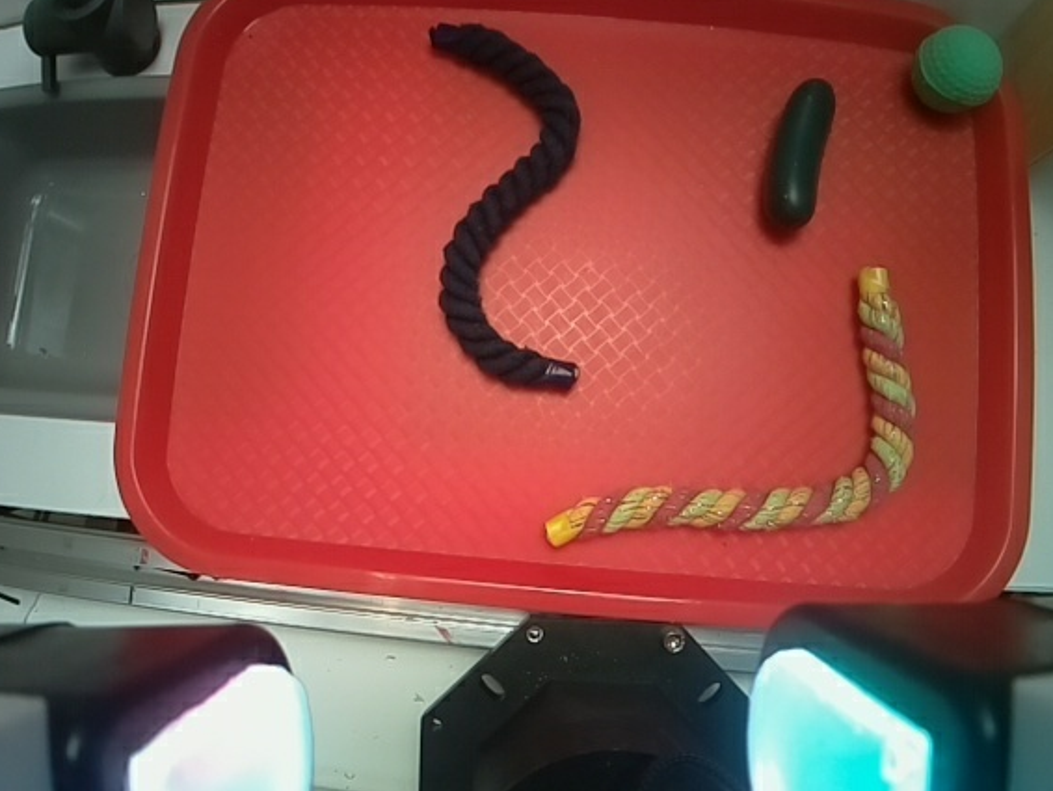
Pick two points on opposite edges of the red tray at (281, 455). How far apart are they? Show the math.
True span ≈ 41.0 cm
Edges: (134, 307), (1029, 307)
Span in the image = 1029 - 134 = 895 px
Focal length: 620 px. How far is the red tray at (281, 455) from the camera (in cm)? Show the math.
Distance from the camera = focal length × true span / span in the image = 620 × 41.0 / 895 = 28.4 cm
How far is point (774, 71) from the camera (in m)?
0.285
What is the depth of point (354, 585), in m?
0.265
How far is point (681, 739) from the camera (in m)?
0.202
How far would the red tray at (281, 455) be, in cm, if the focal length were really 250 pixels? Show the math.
Distance from the camera = focal length × true span / span in the image = 250 × 41.0 / 895 = 11.5 cm
